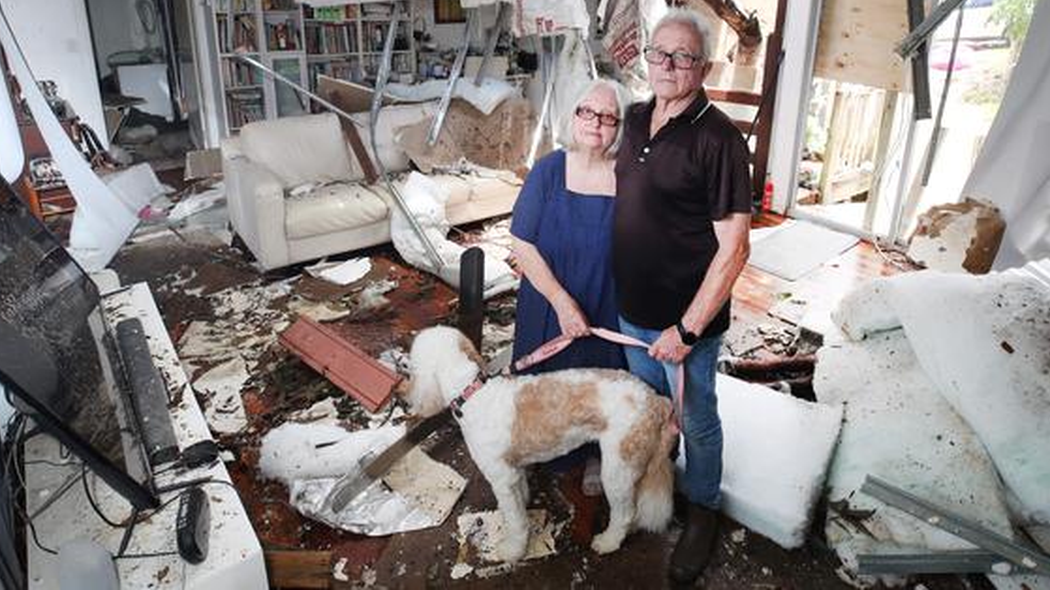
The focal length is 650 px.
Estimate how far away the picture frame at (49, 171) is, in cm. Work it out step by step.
Edge pixels: (29, 177), (63, 177)
Real span ~ 25.1 cm
Span in pixels = 63 - 29 = 34 px
Distance from the camera = focal length * real span / span in pixels = 650 * 25.1 / 34 = 479.9 cm
